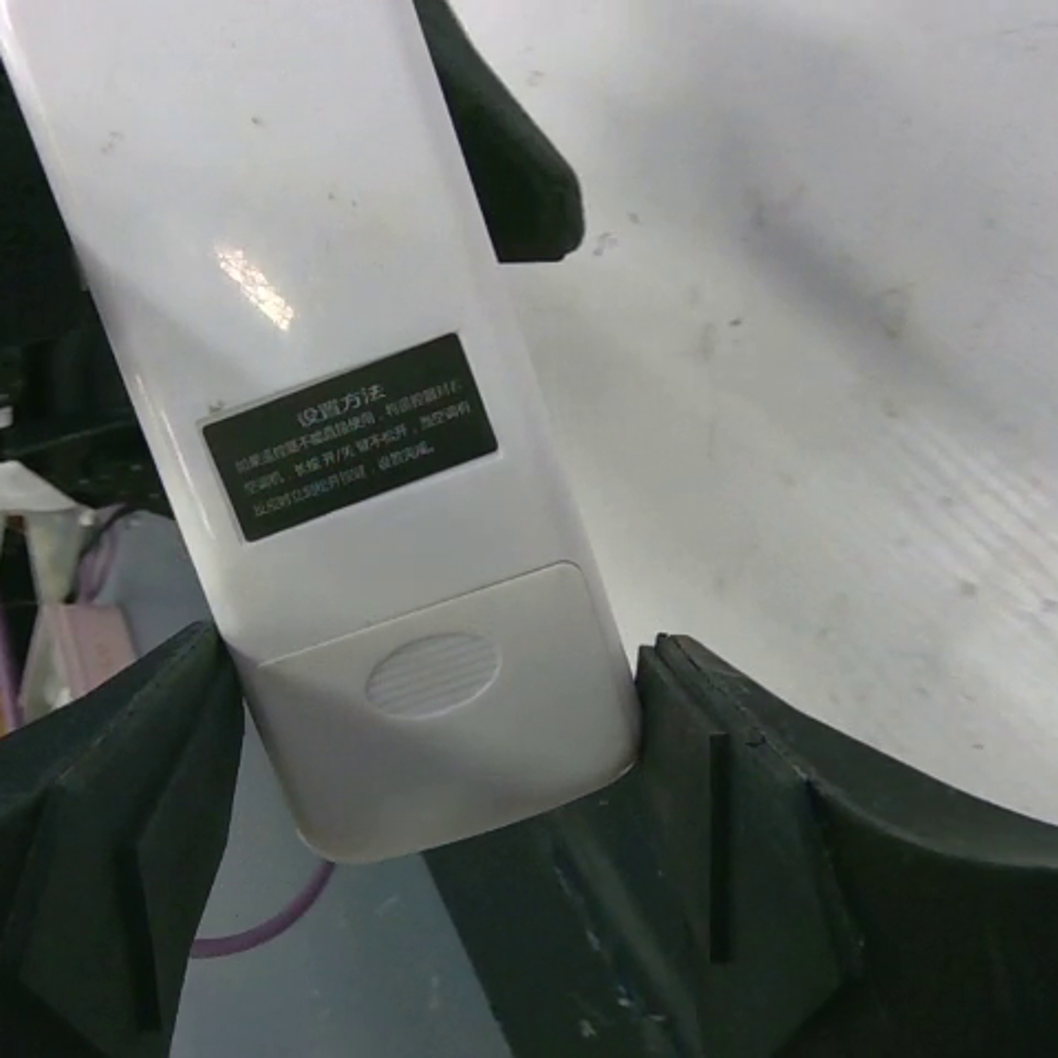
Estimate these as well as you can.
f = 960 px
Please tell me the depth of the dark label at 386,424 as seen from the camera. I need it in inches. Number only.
5.0
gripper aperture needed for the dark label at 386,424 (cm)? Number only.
1.6
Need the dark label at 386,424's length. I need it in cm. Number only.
3.6
